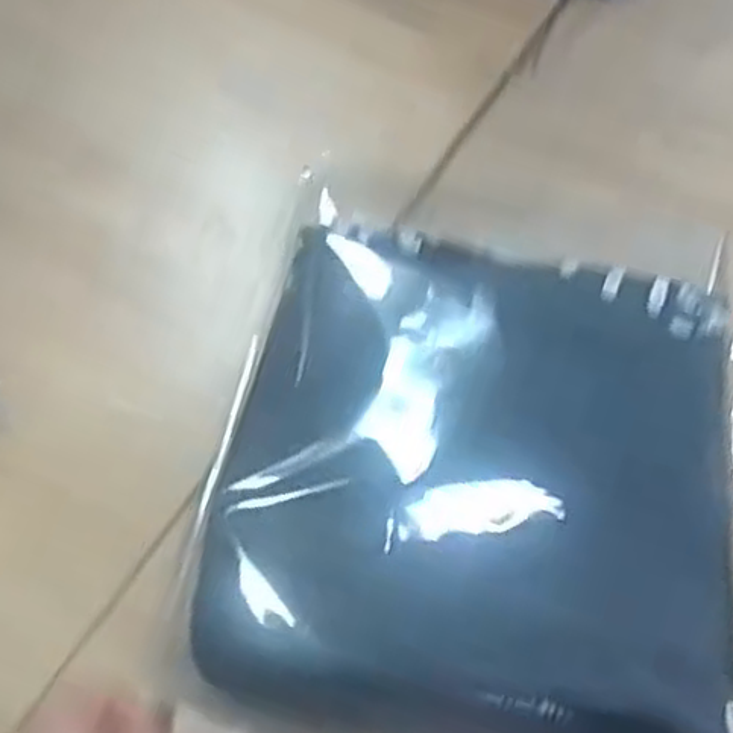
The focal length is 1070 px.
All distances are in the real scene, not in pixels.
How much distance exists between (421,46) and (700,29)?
0.721ft

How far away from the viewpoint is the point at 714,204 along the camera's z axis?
739mm

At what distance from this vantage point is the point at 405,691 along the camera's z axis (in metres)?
0.505

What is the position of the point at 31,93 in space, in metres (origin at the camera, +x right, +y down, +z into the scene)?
(-0.234, -0.191, 0.754)

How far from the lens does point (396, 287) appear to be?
25.89 inches

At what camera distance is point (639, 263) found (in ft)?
2.293

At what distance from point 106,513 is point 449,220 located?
0.961 feet

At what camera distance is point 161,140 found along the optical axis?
0.769m

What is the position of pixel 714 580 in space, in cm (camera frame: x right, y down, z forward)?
(17.7, 10.9, 54.2)

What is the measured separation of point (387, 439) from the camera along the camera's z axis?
1.896ft

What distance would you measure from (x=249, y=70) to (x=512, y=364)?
34.7cm

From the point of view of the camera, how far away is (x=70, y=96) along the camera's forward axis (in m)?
0.766

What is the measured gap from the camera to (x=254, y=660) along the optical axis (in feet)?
1.653

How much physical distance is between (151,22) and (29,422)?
36.1 cm

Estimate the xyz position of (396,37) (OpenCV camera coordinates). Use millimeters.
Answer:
(25, -265, 866)

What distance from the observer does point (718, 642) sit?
52.4cm

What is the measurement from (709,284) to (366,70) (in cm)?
32.2

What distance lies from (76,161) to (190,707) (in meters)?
0.401
